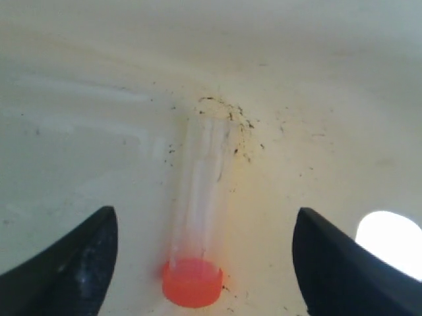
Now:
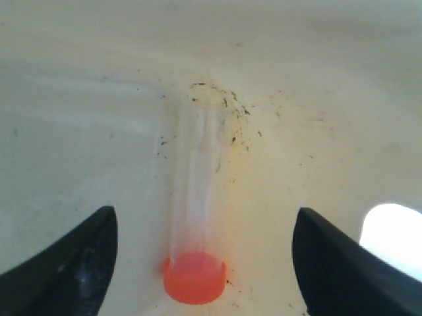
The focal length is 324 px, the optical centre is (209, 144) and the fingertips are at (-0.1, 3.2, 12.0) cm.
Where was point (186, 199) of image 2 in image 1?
[189, 205]
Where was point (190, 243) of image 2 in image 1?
[190, 247]
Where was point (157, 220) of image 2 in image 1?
[159, 224]
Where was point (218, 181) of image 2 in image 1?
[219, 190]
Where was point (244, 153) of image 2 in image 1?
[245, 164]
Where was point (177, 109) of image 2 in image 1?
[184, 120]
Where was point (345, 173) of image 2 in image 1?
[343, 183]
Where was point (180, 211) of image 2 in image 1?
[182, 217]
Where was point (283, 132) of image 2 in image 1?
[285, 145]
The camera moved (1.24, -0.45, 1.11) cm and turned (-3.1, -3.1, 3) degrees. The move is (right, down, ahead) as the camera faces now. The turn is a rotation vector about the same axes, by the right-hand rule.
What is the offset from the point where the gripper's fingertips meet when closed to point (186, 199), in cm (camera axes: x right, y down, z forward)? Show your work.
Same point in image 1: (189, 205)
Lens distortion: small
Without the rotation = (189, 205) rotated by (3.1, 3.1, -3) degrees = (209, 187)
Shift in x = 209 − 186 = 23 px
Pixels from centre = 209 − 209 = 0 px
Depth = (focal length × move right − pixels from centre × move ahead) / shift = (324 × 1.24 − 0 × 1.11) / 23 = (401.76 − 0) / 23 = 401.76 / 23 = 17.5 cm
Right of the camera = (x − centre x) × depth / focal length = (186 − 209) × 17.5 / 324 = -1.2 cm
Down from the camera = (y − centre y) × depth / focal length = (199 − 144) × 17.5 / 324 = 3.0 cm
Offset = (right, down, depth) − fingertips = (-1.2, 3.0, 17.5) − (-0.1, 3.2, 12.0) = (-1.1, -0.2, 5.5) cm
Is that point where the fingertips would close? no
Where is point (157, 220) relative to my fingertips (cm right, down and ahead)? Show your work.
Same point in image 1: (159, 224)
Lens distortion: small
Without the rotation = (159, 224) rotated by (3.1, 3.1, -3) degrees = (181, 207)
Shift in x = 181 − 157 = 24 px
Pixels from centre = 181 − 209 = -28 px
Depth = (focal length × move right − pixels from centre × move ahead) / shift = (324 × 1.24 − (-28) × 1.11) / 24 = (401.76 − (-31.08)) / 24 = 432.84 / 24 = 18.0 cm
Right of the camera = (x − centre x) × depth / focal length = (157 − 209) × 18.0 / 324 = -2.9 cm
Down from the camera = (y − centre y) × depth / focal length = (220 − 144) × 18.0 / 324 = 4.2 cm
Offset = (right, down, depth) − fingertips = (-2.9, 4.2, 18.0) − (-0.1, 3.2, 12.0) = (-2.8, 1.0, 6.0) cm
Is that point where the fingertips would close? no
